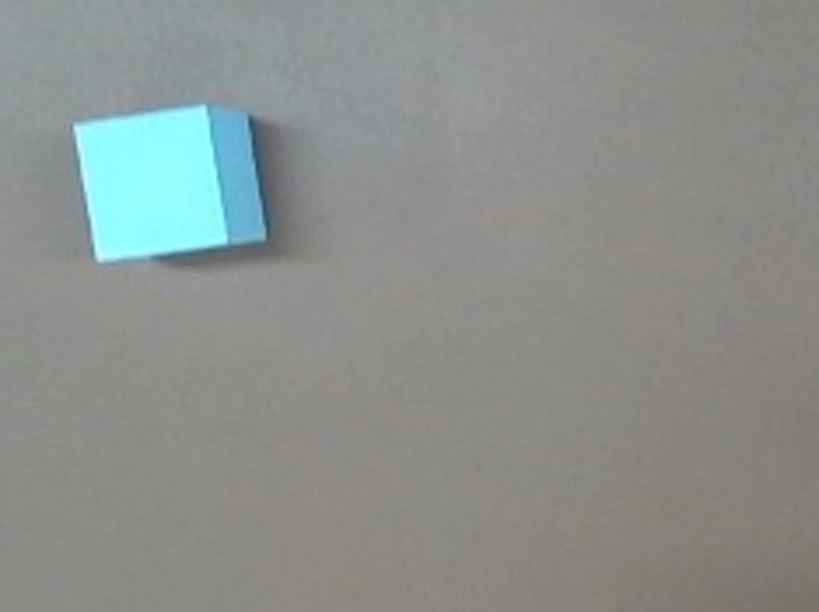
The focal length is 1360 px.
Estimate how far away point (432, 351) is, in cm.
64.2
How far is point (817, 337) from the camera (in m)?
0.62
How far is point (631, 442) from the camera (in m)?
0.64
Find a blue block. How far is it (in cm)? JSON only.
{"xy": [169, 180], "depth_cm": 57.9}
